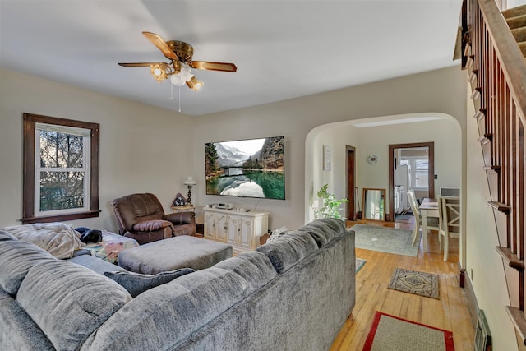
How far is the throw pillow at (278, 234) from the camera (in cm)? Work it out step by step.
Edge pixels: (265, 243), (288, 229)
Real span: about 23.4 cm
Apparent span = sqrt((288 - 265)^2 + (243 - 229)^2) = 27 px
Focal length: about 250 px
Depth = focal length * real span / apparent span = 250 * 23.4 / 27 = 216.7 cm
